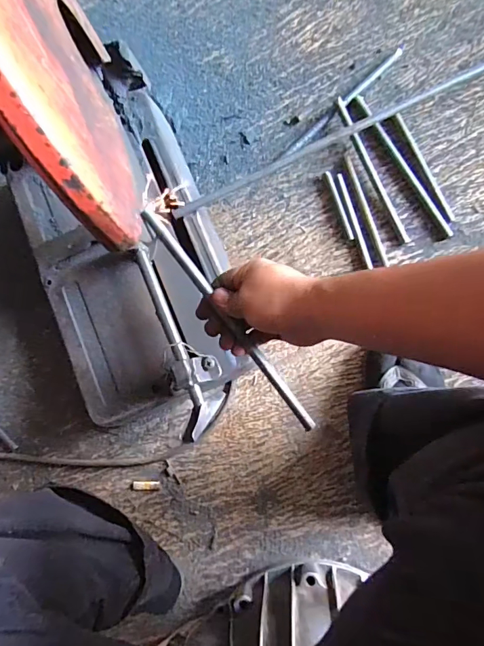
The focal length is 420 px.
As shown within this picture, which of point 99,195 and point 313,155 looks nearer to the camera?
point 99,195

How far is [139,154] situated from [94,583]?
1.771 ft

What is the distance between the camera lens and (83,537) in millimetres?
465

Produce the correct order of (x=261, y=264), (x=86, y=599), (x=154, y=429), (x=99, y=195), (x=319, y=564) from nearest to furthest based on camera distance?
(x=99, y=195)
(x=261, y=264)
(x=86, y=599)
(x=319, y=564)
(x=154, y=429)

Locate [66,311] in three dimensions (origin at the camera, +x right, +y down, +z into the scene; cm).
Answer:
(-25.0, -1.7, 60.4)

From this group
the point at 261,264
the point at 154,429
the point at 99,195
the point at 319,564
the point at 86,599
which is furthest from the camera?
the point at 154,429

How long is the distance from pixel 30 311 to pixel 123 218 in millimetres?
492

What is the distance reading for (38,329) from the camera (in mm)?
687

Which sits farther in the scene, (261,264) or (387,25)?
(387,25)

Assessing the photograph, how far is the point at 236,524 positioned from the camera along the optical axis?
610 mm

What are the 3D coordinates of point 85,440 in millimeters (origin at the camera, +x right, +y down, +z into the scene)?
(-241, 180, 650)

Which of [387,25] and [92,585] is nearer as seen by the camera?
[92,585]

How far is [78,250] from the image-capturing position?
0.59m

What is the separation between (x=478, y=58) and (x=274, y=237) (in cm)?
40.1

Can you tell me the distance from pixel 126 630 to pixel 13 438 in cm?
32.5

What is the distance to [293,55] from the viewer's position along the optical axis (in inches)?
26.52

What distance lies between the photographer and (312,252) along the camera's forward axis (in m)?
0.64

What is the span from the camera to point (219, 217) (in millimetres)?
660

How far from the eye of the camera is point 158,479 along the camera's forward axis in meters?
0.63

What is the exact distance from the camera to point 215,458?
62.5 centimetres

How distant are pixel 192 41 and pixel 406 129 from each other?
1.244ft

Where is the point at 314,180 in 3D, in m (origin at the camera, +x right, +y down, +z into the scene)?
(0.111, -0.217, 0.647)

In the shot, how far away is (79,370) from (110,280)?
13.4 cm
